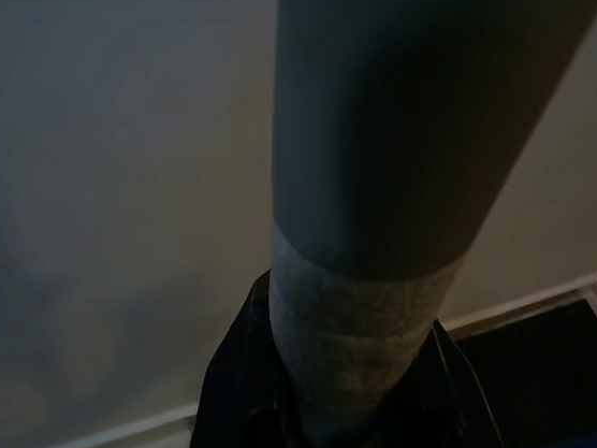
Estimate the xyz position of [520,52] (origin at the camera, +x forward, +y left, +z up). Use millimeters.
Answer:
(41, -21, 16)

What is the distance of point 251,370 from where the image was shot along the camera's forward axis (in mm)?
66

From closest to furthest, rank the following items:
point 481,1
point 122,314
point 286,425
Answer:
point 481,1
point 286,425
point 122,314

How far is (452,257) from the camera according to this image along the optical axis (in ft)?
0.179

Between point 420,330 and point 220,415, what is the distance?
0.031 meters

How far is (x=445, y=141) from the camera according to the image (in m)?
0.045

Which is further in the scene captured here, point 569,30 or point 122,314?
point 122,314

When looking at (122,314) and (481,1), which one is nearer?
(481,1)

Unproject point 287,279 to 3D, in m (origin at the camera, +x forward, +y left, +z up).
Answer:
(0.058, 0.001, -0.007)

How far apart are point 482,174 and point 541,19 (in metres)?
0.016

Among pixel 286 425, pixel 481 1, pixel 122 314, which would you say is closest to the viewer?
pixel 481 1

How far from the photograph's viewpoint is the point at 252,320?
0.072 m

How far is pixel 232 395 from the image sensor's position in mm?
64

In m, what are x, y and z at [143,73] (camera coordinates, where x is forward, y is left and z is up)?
(0.224, 0.079, 0.076)

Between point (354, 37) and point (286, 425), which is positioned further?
point (286, 425)

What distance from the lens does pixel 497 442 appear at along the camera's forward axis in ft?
0.203

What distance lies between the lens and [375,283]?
52 mm

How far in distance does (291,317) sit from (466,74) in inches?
1.45

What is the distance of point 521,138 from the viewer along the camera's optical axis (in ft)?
0.157

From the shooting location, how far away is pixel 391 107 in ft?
0.144

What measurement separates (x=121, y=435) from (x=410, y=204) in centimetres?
60.7

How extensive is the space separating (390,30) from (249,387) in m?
0.050

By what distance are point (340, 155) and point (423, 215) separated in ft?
0.038
